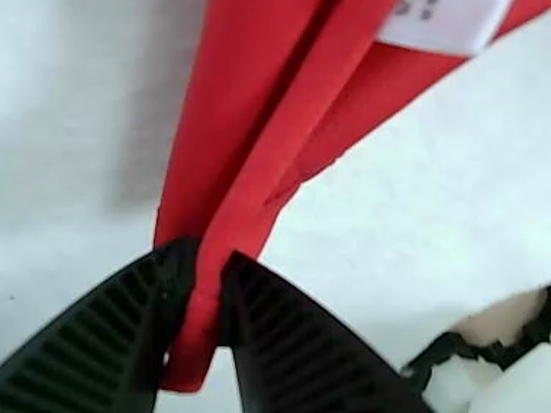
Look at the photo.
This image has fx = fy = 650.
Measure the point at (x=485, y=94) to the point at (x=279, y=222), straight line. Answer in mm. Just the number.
59
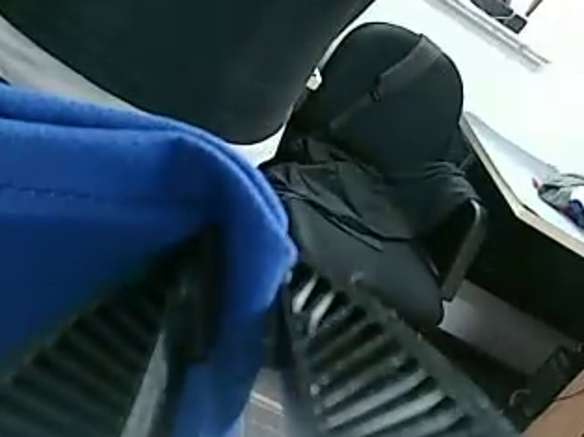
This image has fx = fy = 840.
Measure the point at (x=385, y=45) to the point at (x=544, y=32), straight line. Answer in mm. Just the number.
671
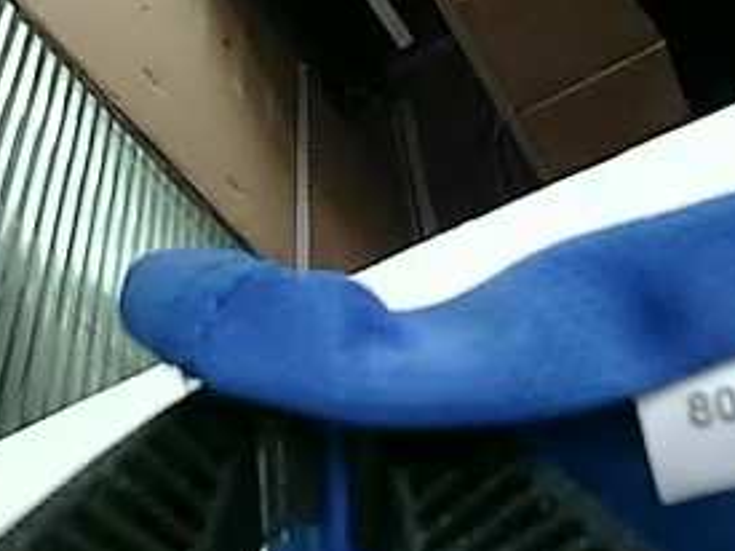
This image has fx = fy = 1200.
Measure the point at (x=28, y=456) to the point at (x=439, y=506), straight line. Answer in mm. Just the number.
647
